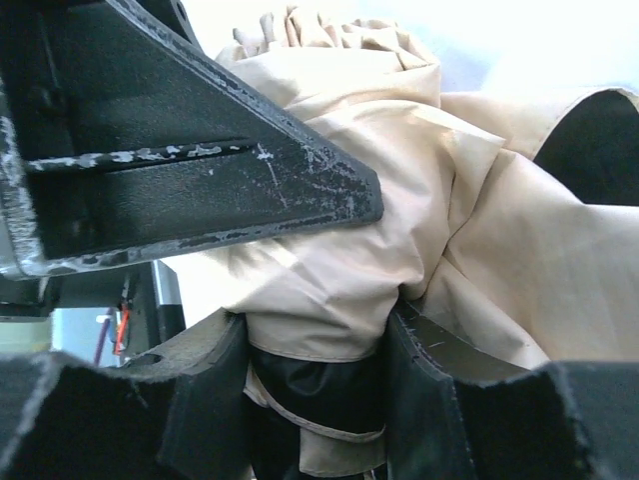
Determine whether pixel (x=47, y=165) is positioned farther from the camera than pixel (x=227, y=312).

No.

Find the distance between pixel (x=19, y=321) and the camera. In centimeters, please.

Roughly 28.3 cm.

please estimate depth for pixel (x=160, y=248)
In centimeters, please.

Roughly 9.4 cm.

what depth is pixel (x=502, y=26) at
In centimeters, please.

Roughly 14.1 cm.

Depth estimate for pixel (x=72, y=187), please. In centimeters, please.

Roughly 8.9 cm.

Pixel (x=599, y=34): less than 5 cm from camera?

No.

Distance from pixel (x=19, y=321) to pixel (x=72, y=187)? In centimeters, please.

Roughly 26.4 cm.

